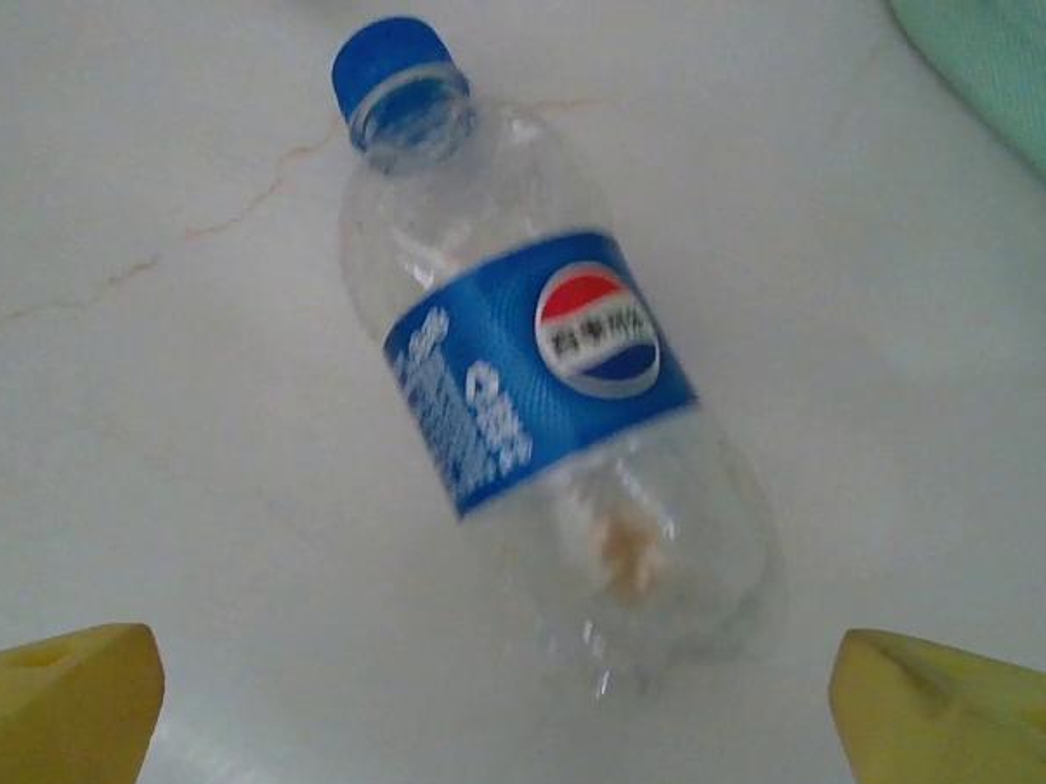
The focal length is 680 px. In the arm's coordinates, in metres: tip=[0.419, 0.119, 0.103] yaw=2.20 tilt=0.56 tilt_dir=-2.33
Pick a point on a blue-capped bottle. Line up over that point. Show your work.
Blue-capped bottle: pixel (585, 467)
Going straight down, the gripper lands at: (532, 573)
Error right in the picture ≈ 0.013 m
Error up in the picture ≈ 0.026 m
Picture right, in the arm's axes = (cos(yaw), sin(yaw)) = (cos(2.20), sin(2.20)) = (-0.589, 0.808)
Picture up, in the arm's axes = (-sin(yaw), cos(yaw)) = (-0.808, -0.589)
Move = error right × picture right + error up × picture up = 0.013 × (-0.589, 0.808) + 0.026 × (-0.808, -0.589) = (-0.029, -0.005) m
Target = tip + move = (0.419, 0.119) + (-0.029, -0.005) = (0.390, 0.114) m
Length of the move = √((-0.029)² + (-0.005)²) = 0.029 m
Already lined up (within 0.02 m)? 0.029 ≥ 0.02, so no
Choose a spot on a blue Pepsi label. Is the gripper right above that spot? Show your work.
Blue Pepsi label: pixel (535, 356)
Going straight down, the gripper lands at: (532, 573)
Error right in the picture ≈ 0.004 m
Error up in the picture ≈ 0.046 m
Picture right, in the arm's axes = (cos(yaw), sin(yaw)) = (cos(2.20), sin(2.20)) = (-0.589, 0.808)
Picture up, in the arm's axes = (-sin(yaw), cos(yaw)) = (-0.808, -0.589)
Move = error right × picture right + error up × picture up = 0.004 × (-0.589, 0.808) + 0.046 × (-0.808, -0.589) = (-0.040, -0.024) m
Target = tip + move = (0.419, 0.119) + (-0.040, -0.024) = (0.379, 0.095) m
Length of the move = √((-0.040)² + (-0.024)²) = 0.047 m
Lined up (within 0.02 m)? 0.047 ≥ 0.02, so no
